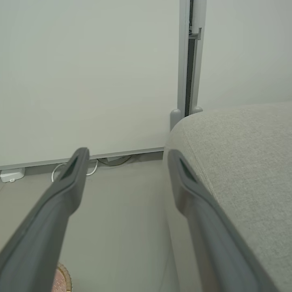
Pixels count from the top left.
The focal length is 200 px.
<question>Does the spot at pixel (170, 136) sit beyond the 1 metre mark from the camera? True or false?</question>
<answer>False.</answer>
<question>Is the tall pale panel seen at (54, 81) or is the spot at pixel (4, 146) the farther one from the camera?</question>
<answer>The spot at pixel (4, 146).</answer>
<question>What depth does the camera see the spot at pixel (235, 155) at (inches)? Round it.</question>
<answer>12 inches.</answer>
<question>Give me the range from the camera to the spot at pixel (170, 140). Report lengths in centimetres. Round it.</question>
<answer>47 centimetres.</answer>
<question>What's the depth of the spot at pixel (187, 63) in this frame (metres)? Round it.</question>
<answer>0.67 metres.</answer>
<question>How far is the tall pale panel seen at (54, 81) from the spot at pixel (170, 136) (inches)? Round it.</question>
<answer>17 inches.</answer>
